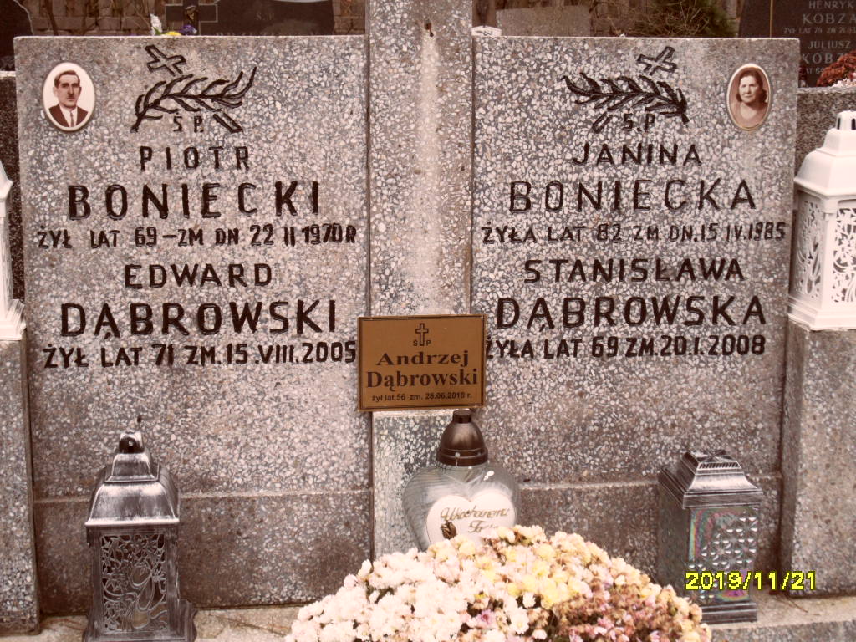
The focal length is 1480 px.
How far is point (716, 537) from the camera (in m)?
2.351
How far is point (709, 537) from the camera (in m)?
2.351
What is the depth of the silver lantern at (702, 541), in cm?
241.6
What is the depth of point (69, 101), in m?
2.270
